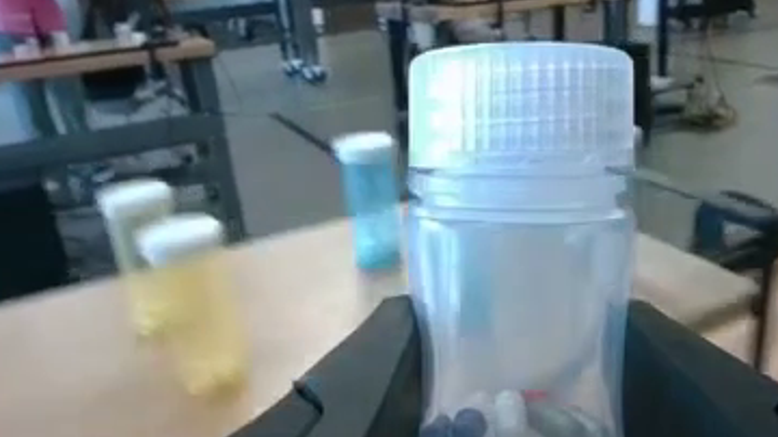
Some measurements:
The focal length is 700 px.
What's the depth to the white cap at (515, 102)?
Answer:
0.09 m
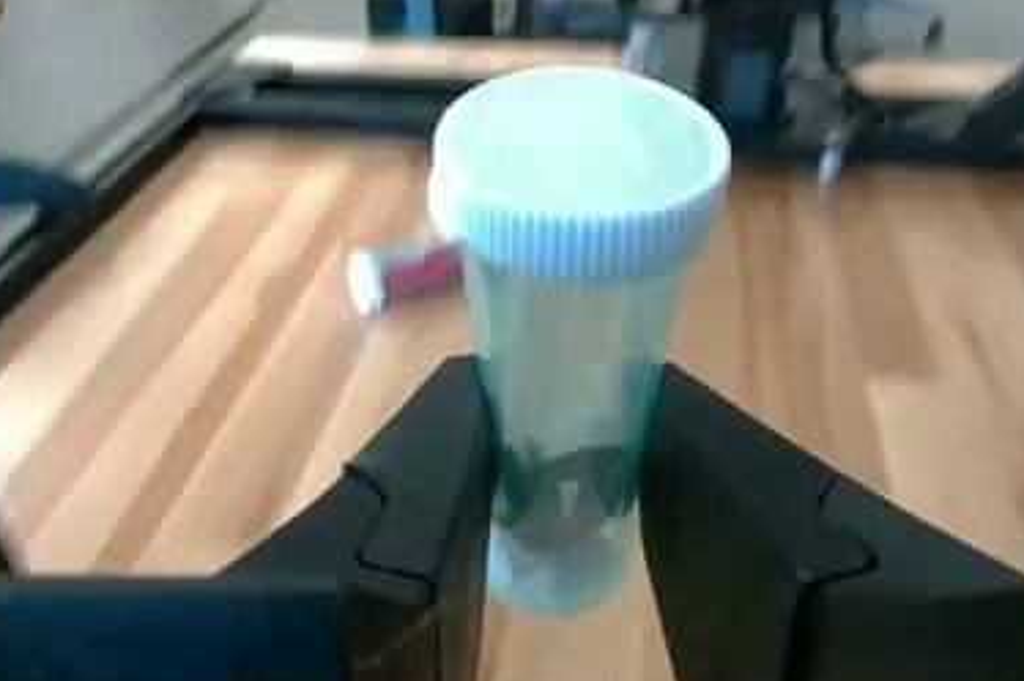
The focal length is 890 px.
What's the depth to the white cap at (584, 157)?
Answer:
0.07 m
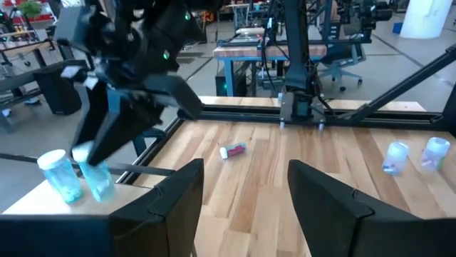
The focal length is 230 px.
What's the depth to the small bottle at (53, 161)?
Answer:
0.25 m
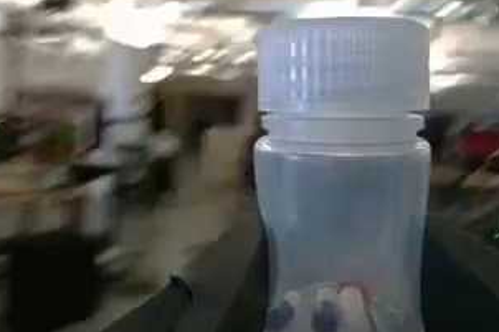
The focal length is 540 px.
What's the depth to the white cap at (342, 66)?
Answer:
0.09 m
